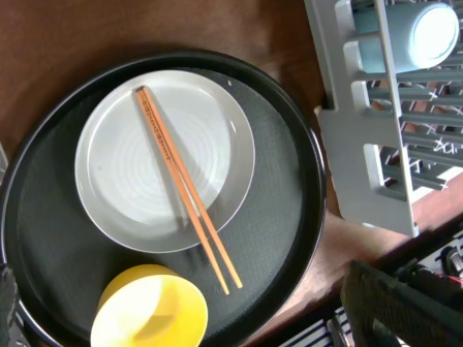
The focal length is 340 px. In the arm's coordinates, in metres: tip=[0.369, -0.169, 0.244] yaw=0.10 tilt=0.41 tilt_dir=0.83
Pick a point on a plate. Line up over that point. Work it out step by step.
Plate: pixel (127, 192)
Going straight down, the gripper lands at: (103, 150)
Error right in the image ≈ 0.024 m
Error up in the image ≈ -0.046 m
Image right, in the arm's axes = (cos(yaw), sin(yaw)) = (cos(0.10), sin(0.10)) = (0.995, 0.100)
Image up, in the arm's axes = (-sin(yaw), cos(yaw)) = (-0.100, 0.995)
Move = error right * image right + error up * image up = 0.024 * (0.995, 0.100) + (-0.046) * (-0.100, 0.995) = (0.028, -0.043) m
Goal = tip + move = (0.369, -0.169) + (0.028, -0.043) = (0.397, -0.212) m
Length of the move = sqrt(0.028^2 + (-0.043)^2) = 0.051 m
Lined up before moving (within 0.02 m)? 0.051 >= 0.02, so no
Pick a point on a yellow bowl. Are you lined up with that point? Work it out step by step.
Yellow bowl: pixel (153, 306)
Going straight down, the gripper lands at: (103, 150)
Error right in the image ≈ 0.051 m
Error up in the image ≈ -0.185 m
Image right, in the arm's axes = (cos(yaw), sin(yaw)) = (cos(0.10), sin(0.10)) = (0.995, 0.100)
Image up, in the arm's axes = (-sin(yaw), cos(yaw)) = (-0.100, 0.995)
Move = error right * image right + error up * image up = 0.051 * (0.995, 0.100) + (-0.185) * (-0.100, 0.995) = (0.069, -0.179) m
Goal = tip + move = (0.369, -0.169) + (0.069, -0.179) = (0.438, -0.348) m
Length of the move = sqrt(0.069^2 + (-0.179)^2) = 0.192 m
Lined up (within 0.02 m)? 0.192 >= 0.02, so no
